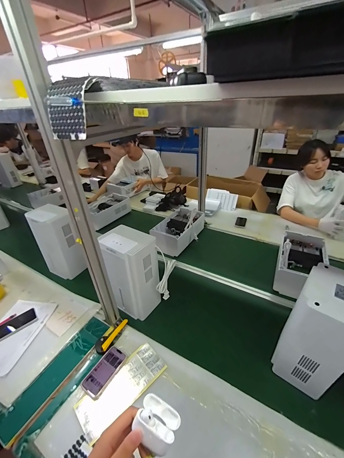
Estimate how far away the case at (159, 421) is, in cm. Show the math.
Edge pixels: (169, 405), (142, 445)
True span across the view ≈ 6.9 cm
Span in the image = √((169 − 142)² + (445 − 405)²) = 48 px
Focal length ≈ 210 px
Depth = focal length × true span / span in the image = 210 × 6.9 / 48 = 30.2 cm
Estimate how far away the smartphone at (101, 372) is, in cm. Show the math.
Edge pixels: (120, 349), (87, 393)
True span across the view ≈ 18.5 cm
Span in the image = √((120 − 87)² + (393 − 349)²) = 55 px
Depth = focal length × true span / span in the image = 210 × 18.5 / 55 = 70.6 cm
